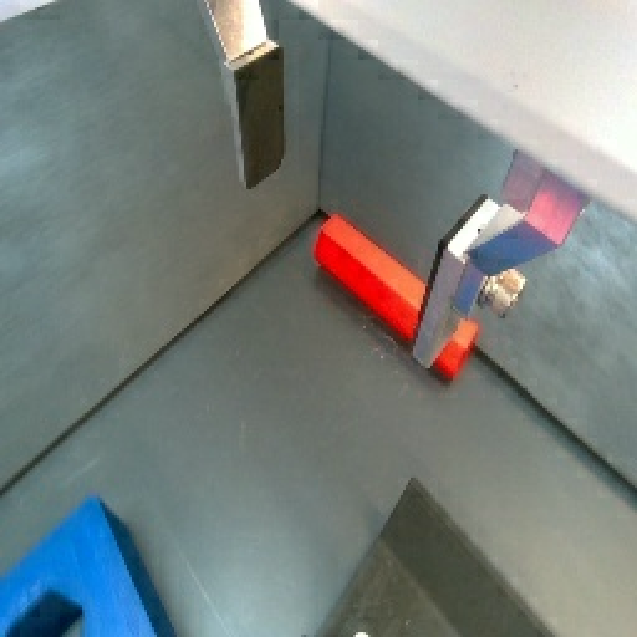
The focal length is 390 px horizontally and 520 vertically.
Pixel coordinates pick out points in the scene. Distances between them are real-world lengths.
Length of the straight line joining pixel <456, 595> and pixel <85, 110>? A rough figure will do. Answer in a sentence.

distance from pixel <456, 595> to pixel <85, 110> is roughly 14 inches

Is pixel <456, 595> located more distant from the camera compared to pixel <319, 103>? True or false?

false

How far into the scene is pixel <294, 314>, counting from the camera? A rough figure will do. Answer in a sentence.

Pixel <294, 314> has a depth from the camera of 14 inches.

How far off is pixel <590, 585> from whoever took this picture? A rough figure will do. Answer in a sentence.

The depth of pixel <590, 585> is 10 inches.

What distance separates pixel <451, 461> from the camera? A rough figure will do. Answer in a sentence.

The camera is separated from pixel <451, 461> by 12 inches.

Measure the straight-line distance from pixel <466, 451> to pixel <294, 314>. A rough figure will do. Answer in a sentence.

The segment joining pixel <466, 451> and pixel <294, 314> has a length of 7 inches.

